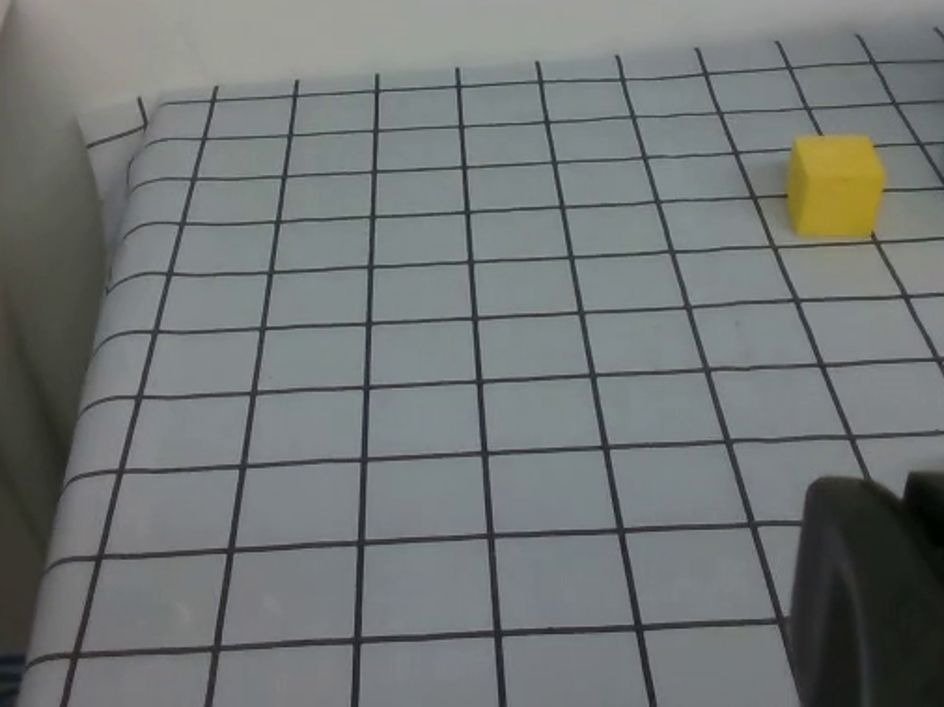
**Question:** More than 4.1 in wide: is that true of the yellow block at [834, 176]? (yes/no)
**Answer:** No

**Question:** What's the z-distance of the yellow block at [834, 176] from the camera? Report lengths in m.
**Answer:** 0.560 m

